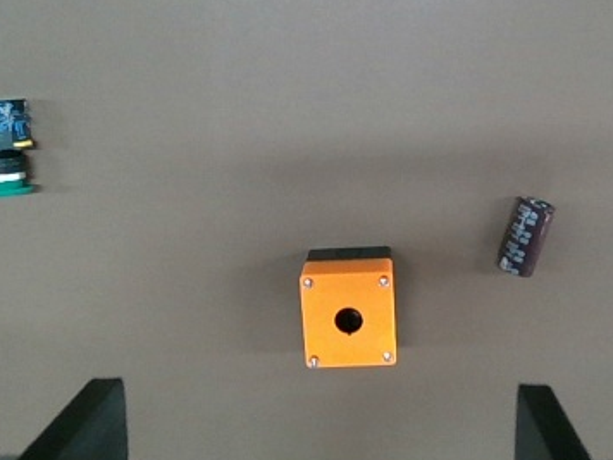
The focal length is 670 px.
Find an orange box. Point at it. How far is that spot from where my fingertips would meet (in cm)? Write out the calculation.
Where the fingertips would meet: at (327, 400), depth ≈ 16.4 cm
Orange box: at (345, 285), depth ≈ 51.4 cm
Ahead = object depth - fingertip depth = 51.4 - 16.4 = 35.0 cm
Right of the fingertips ≈ -0.9 cm
Down from the fingertips ≈ 3.8 cm
Total distance = √(ahead² + right² + down²) = √(35.0² + (-0.9)² + 3.8²) = 35.2 cm
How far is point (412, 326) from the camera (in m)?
0.585
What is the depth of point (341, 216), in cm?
56.6
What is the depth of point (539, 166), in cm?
55.6
